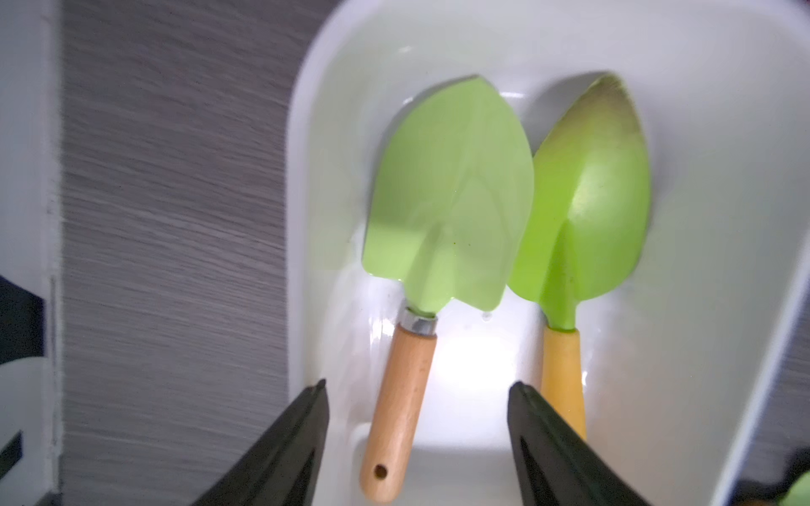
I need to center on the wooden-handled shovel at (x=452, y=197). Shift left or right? right
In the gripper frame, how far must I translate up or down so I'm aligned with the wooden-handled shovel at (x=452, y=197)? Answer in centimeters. up by 4.8 cm
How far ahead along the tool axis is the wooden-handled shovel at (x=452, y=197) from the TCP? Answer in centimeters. 6.0 cm
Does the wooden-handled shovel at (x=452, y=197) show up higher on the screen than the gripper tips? yes
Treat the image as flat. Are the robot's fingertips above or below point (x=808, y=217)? below
